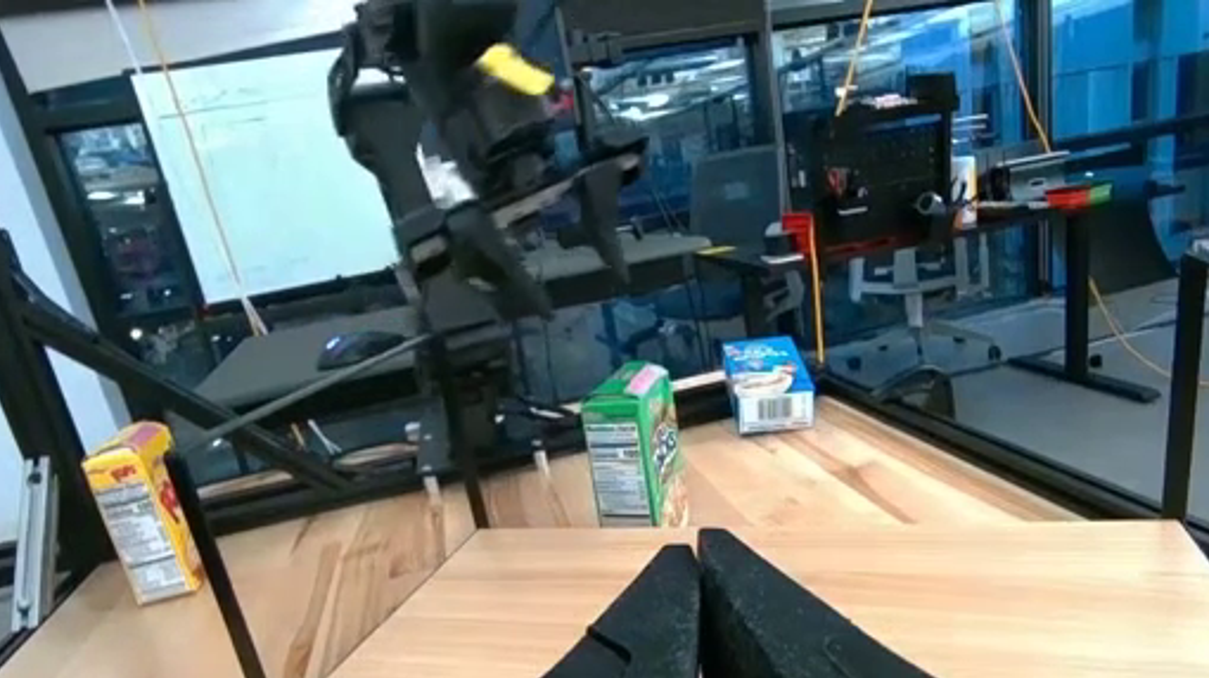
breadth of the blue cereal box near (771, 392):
3 inches
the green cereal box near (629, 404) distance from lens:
19 inches
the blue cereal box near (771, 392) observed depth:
28 inches
